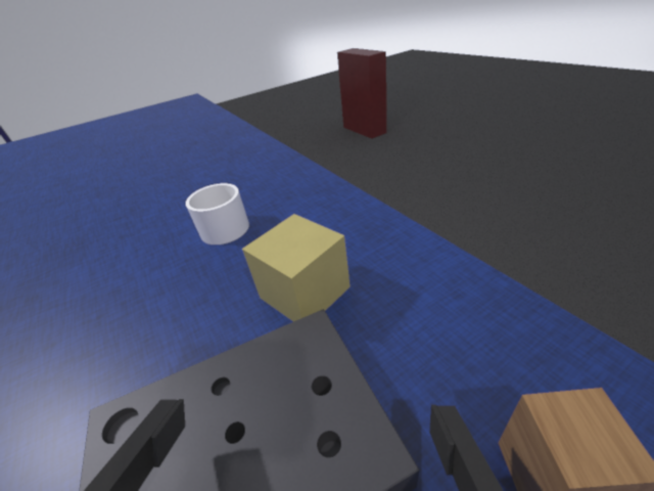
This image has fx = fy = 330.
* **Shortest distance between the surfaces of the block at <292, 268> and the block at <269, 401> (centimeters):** 0.8
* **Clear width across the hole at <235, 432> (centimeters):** 0.9
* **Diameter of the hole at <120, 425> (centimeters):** 1.6
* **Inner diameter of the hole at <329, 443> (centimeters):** 1.0
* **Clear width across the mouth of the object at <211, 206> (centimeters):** 4.0
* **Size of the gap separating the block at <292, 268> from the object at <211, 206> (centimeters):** 7.3
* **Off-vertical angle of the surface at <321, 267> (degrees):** 0
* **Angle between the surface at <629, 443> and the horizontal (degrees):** 0
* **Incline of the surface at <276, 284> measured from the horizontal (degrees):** 90
